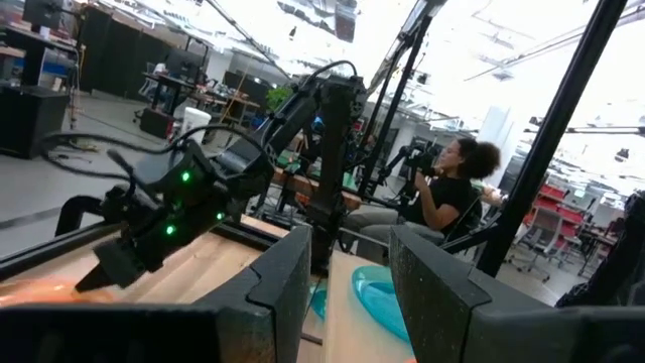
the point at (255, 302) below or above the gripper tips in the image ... Below.
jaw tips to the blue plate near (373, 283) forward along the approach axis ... 228 mm.
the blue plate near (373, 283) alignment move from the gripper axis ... Right by 47 mm, down by 189 mm.
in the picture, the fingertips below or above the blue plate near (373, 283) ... Above.
